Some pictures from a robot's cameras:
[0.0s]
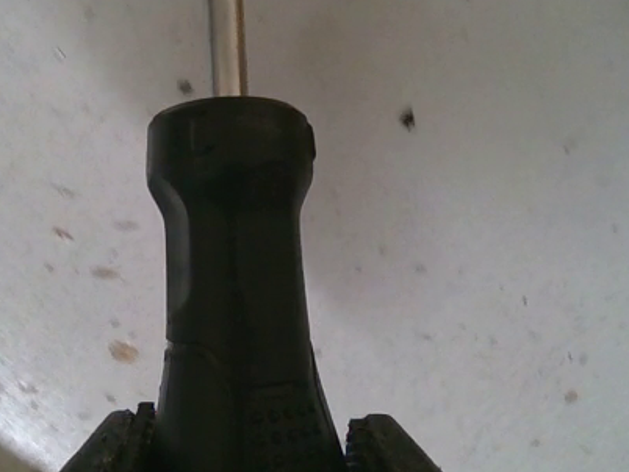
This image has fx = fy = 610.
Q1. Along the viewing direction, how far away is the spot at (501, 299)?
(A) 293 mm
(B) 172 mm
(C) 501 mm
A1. (B) 172 mm

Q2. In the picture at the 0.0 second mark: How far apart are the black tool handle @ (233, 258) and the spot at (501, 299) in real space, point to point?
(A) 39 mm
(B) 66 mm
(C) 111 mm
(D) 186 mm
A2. (C) 111 mm

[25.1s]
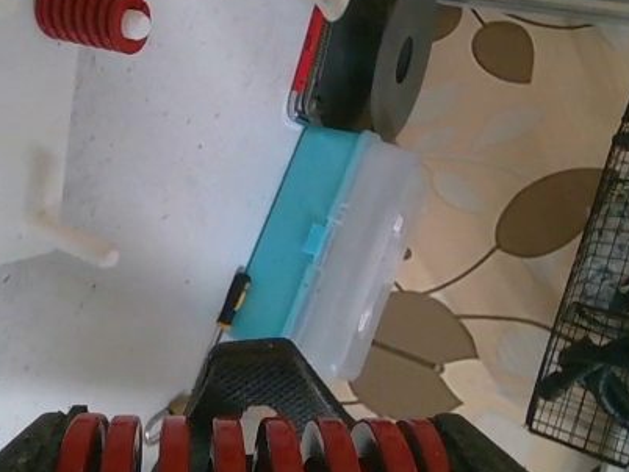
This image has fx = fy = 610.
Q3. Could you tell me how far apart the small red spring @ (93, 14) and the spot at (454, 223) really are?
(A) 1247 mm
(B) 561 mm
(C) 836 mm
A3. (B) 561 mm

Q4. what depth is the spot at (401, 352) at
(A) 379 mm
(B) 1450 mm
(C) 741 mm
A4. (C) 741 mm

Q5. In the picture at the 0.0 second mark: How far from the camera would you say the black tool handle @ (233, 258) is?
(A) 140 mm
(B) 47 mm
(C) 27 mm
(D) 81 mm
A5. (D) 81 mm

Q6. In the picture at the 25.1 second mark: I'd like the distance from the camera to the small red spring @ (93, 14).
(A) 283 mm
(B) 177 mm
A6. (A) 283 mm

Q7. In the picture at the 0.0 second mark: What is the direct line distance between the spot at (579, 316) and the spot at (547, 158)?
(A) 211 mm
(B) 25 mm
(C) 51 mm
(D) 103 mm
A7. (C) 51 mm

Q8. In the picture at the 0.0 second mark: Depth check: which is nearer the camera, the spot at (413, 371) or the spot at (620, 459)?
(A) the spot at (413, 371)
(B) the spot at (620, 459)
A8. (A) the spot at (413, 371)

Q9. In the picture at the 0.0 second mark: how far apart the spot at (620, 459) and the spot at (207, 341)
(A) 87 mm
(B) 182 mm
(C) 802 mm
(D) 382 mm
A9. (B) 182 mm

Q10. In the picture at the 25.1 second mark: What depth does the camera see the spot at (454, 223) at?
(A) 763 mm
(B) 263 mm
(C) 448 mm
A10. (A) 763 mm

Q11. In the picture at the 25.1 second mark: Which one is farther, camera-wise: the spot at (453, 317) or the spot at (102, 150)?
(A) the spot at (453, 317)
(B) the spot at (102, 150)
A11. (A) the spot at (453, 317)

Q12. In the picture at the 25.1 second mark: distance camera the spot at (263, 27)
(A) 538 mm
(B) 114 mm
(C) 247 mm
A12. (A) 538 mm

